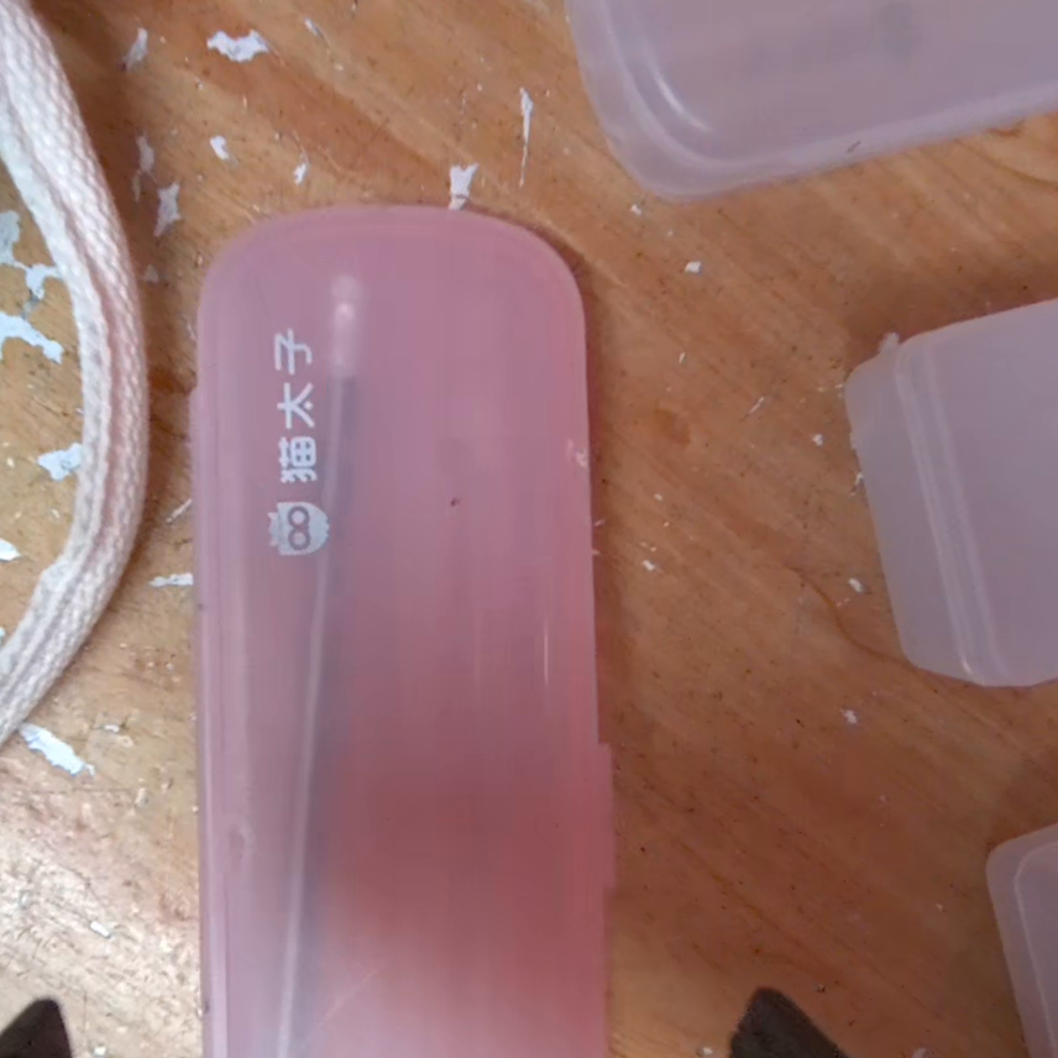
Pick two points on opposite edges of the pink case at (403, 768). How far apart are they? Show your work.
Actual span ≈ 8.3 cm
Edges: (201, 772), (610, 764)
Span in the image = √((610 − 201)² + (772 − 764)²) = 409 px
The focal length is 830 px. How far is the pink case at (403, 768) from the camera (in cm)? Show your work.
Depth = focal length × actual span ÷ span in the image = 830 × 8.3 ÷ 409 = 16.8 cm
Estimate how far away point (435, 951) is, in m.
0.162
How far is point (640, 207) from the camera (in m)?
0.181
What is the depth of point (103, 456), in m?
0.160
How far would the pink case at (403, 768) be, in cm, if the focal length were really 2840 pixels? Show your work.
Depth = focal length × actual span ÷ span in the image = 2840 × 8.3 ÷ 409 = 57.6 cm
